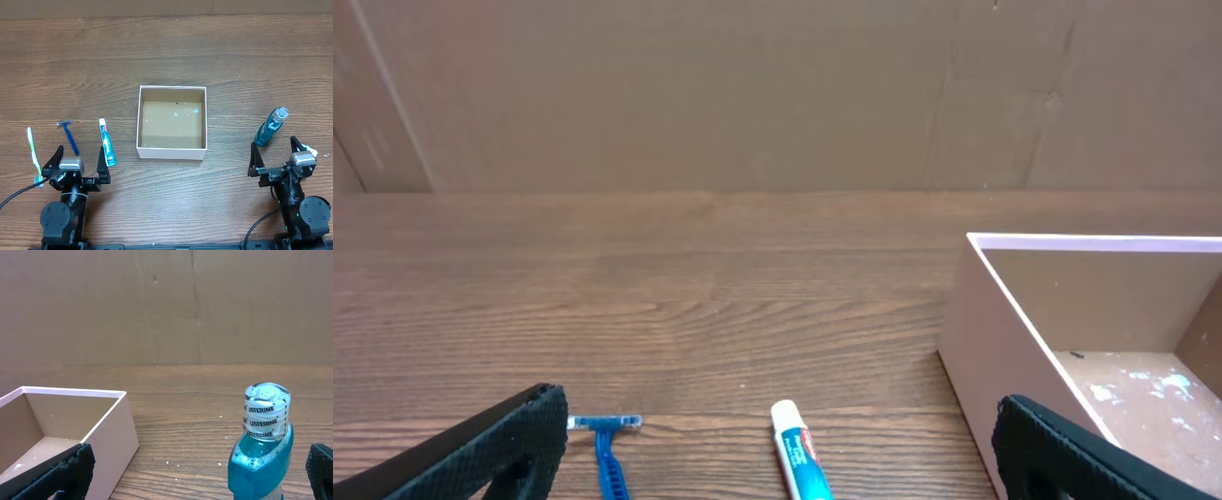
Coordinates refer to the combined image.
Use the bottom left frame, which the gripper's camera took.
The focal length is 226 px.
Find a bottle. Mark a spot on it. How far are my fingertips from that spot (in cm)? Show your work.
Where the fingertips would meet: at (196, 457), depth ≈ 9.5 cm
Bottle: at (262, 451), depth ≈ 15.5 cm
Ahead = object depth - fingertip depth = 15.5 - 9.5 = 6.0 cm
Right of the fingertips ≈ 4.5 cm
Down from the fingertips ≈ 1.9 cm
Total distance = sqrt(ahead^2 + right^2 + down^2) = sqrt(6.0^2 + 4.5^2 + 1.9^2) = 7.7 cm
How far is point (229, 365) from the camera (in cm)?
61.6
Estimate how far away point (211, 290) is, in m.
0.54
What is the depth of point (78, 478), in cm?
8.5
